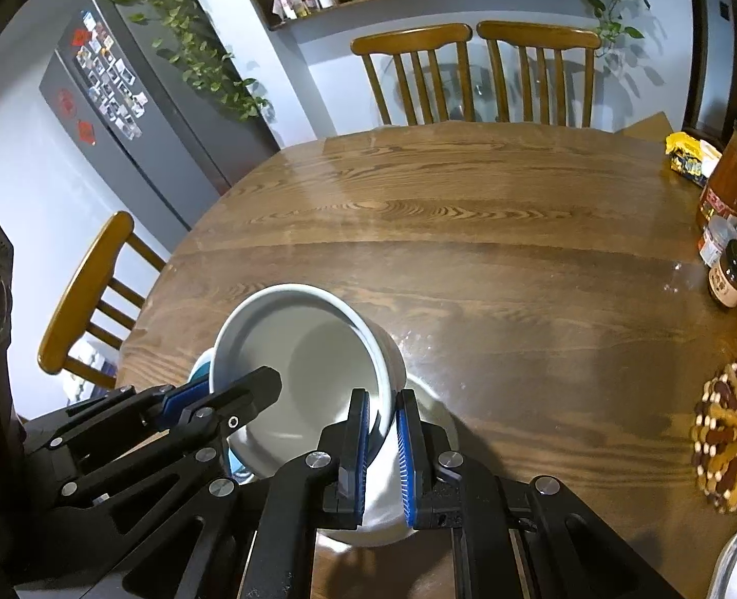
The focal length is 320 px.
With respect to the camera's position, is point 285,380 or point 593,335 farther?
point 593,335

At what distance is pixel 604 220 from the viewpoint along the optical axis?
31.6 centimetres

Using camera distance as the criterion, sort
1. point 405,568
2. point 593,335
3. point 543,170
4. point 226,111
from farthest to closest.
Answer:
point 226,111
point 543,170
point 593,335
point 405,568

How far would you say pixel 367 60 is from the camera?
0.929 metres

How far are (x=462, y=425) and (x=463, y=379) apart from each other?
0.042m

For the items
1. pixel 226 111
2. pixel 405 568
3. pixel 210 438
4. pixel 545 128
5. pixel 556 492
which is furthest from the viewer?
pixel 226 111

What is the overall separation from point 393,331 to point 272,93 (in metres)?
1.370

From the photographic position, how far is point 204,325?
0.424 meters

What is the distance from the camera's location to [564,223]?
333 mm

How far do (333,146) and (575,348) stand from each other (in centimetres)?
57.8

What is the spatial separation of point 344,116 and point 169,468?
1632 millimetres

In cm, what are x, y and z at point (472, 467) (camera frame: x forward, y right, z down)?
(7.3, 2.8, 4.5)

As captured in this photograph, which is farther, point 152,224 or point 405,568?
point 152,224

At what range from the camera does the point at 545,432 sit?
222 millimetres

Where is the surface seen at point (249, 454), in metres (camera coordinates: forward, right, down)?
(0.127, -0.056, 0.071)

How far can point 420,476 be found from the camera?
0.233 ft

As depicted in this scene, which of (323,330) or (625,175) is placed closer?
(323,330)

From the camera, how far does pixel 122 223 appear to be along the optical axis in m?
0.601

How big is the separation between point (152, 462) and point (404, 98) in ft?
4.197

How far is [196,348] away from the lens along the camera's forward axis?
1.326 feet

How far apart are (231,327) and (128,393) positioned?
68mm

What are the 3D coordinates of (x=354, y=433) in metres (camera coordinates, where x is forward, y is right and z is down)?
(0.089, -0.005, 0.040)

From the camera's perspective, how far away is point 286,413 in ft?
0.514
